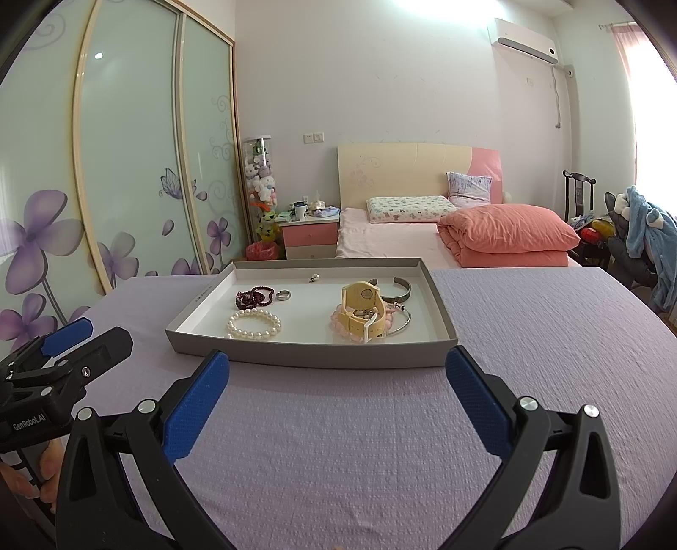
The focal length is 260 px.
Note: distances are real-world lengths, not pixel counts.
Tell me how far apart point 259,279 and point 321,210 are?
168.6 cm

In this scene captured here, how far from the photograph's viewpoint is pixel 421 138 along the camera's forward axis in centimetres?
193.9

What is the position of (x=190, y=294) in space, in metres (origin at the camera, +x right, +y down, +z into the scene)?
(-0.264, 0.035, 0.416)

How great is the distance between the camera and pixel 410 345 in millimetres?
223

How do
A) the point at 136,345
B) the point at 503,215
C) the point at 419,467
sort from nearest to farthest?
the point at 419,467
the point at 136,345
the point at 503,215

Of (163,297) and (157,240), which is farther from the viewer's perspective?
(157,240)

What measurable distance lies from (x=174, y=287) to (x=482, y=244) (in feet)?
3.658

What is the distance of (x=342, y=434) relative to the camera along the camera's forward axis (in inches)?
7.12

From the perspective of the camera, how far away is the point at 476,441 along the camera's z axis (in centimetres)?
15.5

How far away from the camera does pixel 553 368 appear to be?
0.197m

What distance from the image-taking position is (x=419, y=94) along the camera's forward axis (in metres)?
1.769

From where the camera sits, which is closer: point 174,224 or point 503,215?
point 503,215

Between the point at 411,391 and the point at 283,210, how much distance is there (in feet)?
7.322

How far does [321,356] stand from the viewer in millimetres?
239

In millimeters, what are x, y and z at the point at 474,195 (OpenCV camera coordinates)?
(1134, -659, 1895)

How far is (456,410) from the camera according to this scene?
0.612 ft

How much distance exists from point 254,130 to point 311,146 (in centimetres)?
55.0

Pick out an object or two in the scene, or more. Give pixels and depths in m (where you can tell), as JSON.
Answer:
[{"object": "dark red bead bracelet", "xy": [254, 296]}, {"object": "pink bead bracelet", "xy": [343, 332]}, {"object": "purple tablecloth", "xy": [550, 339], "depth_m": 0.238}, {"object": "bed", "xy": [423, 237], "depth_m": 1.491}, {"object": "yellow watch", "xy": [364, 315]}, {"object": "small charm", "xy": [313, 279], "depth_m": 0.420}]
